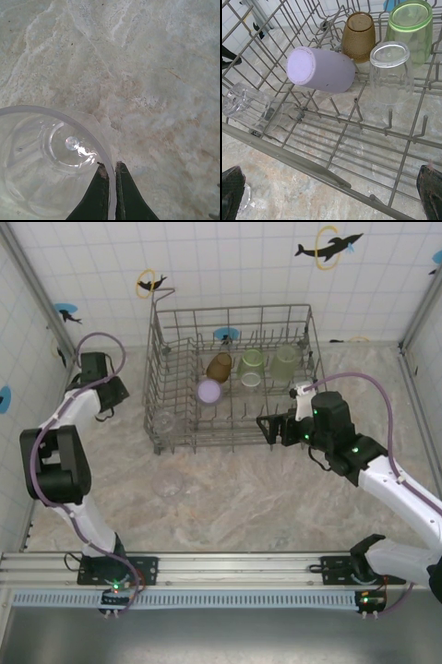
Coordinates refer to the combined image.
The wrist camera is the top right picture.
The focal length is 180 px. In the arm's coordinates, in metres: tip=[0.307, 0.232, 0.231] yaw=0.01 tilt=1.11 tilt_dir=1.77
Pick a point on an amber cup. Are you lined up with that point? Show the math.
Amber cup: at (359, 37)
Spot straight below the gripper: (384, 215)
Offset right in the picture ≈ 0.018 m (measured parallel to the ground, though from here the point appears left of the landing spot)
Offset up in the picture ≈ 0.276 m
Picture right, in the arm's axes = (cos(yaw), sin(yaw)) = (cos(0.01), sin(0.01)) = (1.000, 0.010)
Picture up, in the arm's axes = (-sin(yaw), cos(yaw)) = (-0.010, 1.000)
Move = offset right · picture right + offset up · picture up = 0.018 · (1.000, 0.010) + 0.276 · (-0.010, 1.000) = (0.015, 0.276) m
New position = tip + move = (0.307, 0.232) + (0.015, 0.276) = (0.322, 0.508) m
Distance to move = √(0.015² + 0.276²) = 0.276 m
Lined up (within 0.02 m)? 0.276 ≥ 0.02, so no
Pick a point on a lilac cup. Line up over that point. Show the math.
Lilac cup: at (322, 68)
Spot straight below the gripper: (384, 215)
Offset right in the picture ≈ -0.044 m
Offset up in the picture ≈ 0.191 m
Picture right, in the arm's axes = (cos(yaw), sin(yaw)) = (cos(0.01), sin(0.01)) = (1.000, 0.010)
Picture up, in the arm's axes = (-sin(yaw), cos(yaw)) = (-0.010, 1.000)
Move = offset right · picture right + offset up · picture up = -0.044 · (1.000, 0.010) + 0.191 · (-0.010, 1.000) = (-0.046, 0.191) m
New position = tip + move = (0.307, 0.232) + (-0.046, 0.191) = (0.261, 0.423) m
Distance to move = √((-0.046)² + 0.191²) = 0.196 m
Lined up to begin with (within 0.02 m)? 0.196 ≥ 0.02, so no
